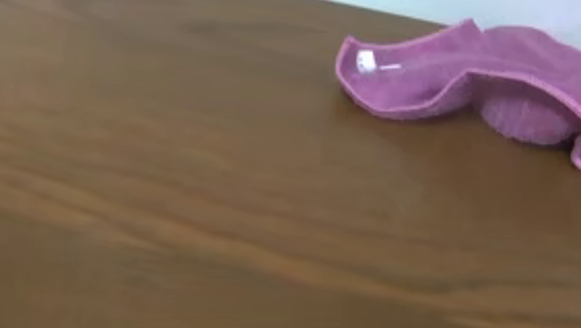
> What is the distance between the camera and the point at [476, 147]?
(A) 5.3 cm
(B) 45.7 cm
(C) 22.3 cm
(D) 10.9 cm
B
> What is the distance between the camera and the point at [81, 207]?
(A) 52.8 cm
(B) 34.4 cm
B
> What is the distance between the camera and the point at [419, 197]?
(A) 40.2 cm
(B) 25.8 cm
A
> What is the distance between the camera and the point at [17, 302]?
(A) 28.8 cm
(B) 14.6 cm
A
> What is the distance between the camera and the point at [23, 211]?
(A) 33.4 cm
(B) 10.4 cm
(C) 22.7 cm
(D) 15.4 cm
A
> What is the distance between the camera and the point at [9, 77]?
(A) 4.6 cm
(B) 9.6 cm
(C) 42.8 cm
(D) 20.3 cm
C
